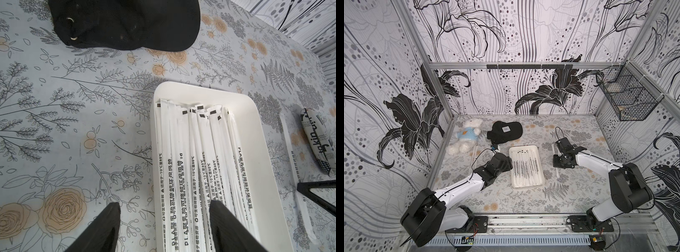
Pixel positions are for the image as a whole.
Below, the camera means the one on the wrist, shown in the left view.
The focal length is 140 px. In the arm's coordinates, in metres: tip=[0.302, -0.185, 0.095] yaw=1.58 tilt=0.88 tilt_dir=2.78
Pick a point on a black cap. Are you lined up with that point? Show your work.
Black cap: at (124, 23)
Going straight down, the gripper lands at: (134, 194)
Gap right in the picture ≈ -0.033 m
Gap up in the picture ≈ 0.199 m
Picture right, in the arm's axes = (cos(yaw), sin(yaw)) = (cos(1.58), sin(1.58)) = (-0.009, 1.000)
Picture up, in the arm's axes = (-sin(yaw), cos(yaw)) = (-1.000, -0.009)
Move = gap right × picture right + gap up × picture up = -0.033 × (-0.009, 1.000) + 0.199 × (-1.000, -0.009) = (-0.199, -0.035) m
Target = tip + move = (0.302, -0.185) + (-0.199, -0.035) = (0.103, -0.220) m
Distance to move = √((-0.199)² + (-0.035)²) = 0.202 m
Lined up (within 0.02 m)? 0.202 ≥ 0.02, so no
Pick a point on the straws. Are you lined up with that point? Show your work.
Straws: at (178, 152)
Going straight down, the gripper lands at: (134, 194)
Gap right in the picture ≈ 0.057 m
Gap up in the picture ≈ 0.048 m
Picture right, in the arm's axes = (cos(yaw), sin(yaw)) = (cos(1.58), sin(1.58)) = (-0.009, 1.000)
Picture up, in the arm's axes = (-sin(yaw), cos(yaw)) = (-1.000, -0.009)
Move = gap right × picture right + gap up × picture up = 0.057 × (-0.009, 1.000) + 0.048 × (-1.000, -0.009) = (-0.049, 0.057) m
Target = tip + move = (0.302, -0.185) + (-0.049, 0.057) = (0.253, -0.128) m
Distance to move = √((-0.049)² + 0.057²) = 0.075 m
Lined up (within 0.02 m)? 0.075 ≥ 0.02, so no
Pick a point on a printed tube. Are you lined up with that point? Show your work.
Printed tube: at (316, 141)
Going straight down, the gripper lands at: (134, 194)
Gap right in the picture ≈ 0.412 m
Gap up in the picture ≈ 0.090 m
Picture right, in the arm's axes = (cos(yaw), sin(yaw)) = (cos(1.58), sin(1.58)) = (-0.009, 1.000)
Picture up, in the arm's axes = (-sin(yaw), cos(yaw)) = (-1.000, -0.009)
Move = gap right × picture right + gap up × picture up = 0.412 × (-0.009, 1.000) + 0.090 × (-1.000, -0.009) = (-0.094, 0.411) m
Target = tip + move = (0.302, -0.185) + (-0.094, 0.411) = (0.208, 0.226) m
Distance to move = √((-0.094)² + 0.411²) = 0.422 m
Lined up (within 0.02 m)? 0.422 ≥ 0.02, so no
